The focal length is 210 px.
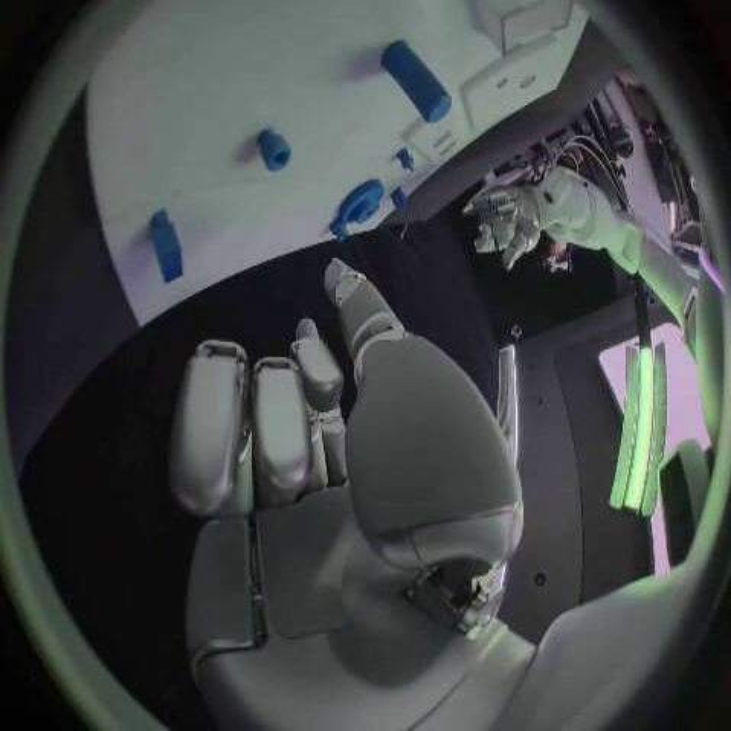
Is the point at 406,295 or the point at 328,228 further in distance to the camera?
the point at 406,295

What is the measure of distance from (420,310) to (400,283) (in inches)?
7.43

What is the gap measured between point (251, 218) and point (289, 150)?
8.4cm

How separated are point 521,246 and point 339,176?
0.904 feet

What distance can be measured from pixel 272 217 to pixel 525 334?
334.6 centimetres

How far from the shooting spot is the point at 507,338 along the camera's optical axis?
2.674 meters

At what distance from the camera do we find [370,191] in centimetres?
19.6

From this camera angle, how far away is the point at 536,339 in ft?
7.348

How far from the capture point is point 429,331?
119.4 cm

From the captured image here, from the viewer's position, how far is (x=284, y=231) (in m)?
0.182

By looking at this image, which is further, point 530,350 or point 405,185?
point 530,350

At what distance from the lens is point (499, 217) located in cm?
24.6

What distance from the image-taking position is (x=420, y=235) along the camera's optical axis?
4.993ft

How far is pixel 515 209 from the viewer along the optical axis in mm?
216

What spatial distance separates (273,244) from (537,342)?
3143mm

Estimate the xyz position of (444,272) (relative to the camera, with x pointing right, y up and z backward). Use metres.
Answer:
(0.727, 0.680, -1.721)

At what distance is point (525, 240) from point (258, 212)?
14.07 inches

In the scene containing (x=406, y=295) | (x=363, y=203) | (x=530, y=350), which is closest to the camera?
(x=363, y=203)

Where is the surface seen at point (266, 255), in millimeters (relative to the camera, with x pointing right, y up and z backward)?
(-109, 97, -198)

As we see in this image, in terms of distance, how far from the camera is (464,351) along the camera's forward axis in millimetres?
1579

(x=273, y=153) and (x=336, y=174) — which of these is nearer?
(x=273, y=153)

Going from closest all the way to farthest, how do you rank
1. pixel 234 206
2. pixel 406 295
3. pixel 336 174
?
pixel 234 206 < pixel 336 174 < pixel 406 295

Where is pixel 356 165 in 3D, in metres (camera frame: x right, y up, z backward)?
(-0.008, 0.146, -0.153)
